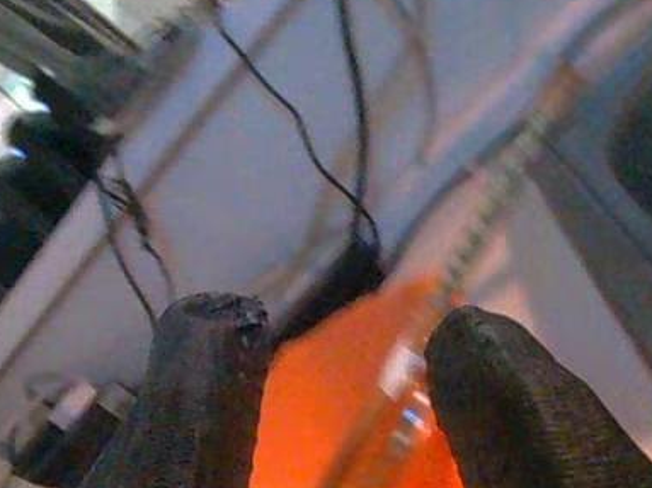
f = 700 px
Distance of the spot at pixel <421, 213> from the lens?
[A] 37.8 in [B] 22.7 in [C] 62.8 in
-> [B]
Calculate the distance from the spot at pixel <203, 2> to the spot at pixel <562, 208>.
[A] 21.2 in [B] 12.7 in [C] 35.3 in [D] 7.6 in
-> [B]
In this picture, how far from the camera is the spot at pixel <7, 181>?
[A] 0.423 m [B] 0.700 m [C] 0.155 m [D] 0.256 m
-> [B]
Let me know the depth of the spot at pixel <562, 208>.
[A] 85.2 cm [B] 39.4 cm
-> [B]
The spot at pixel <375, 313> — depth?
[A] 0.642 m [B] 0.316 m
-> [B]
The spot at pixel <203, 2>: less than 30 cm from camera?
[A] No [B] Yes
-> [A]
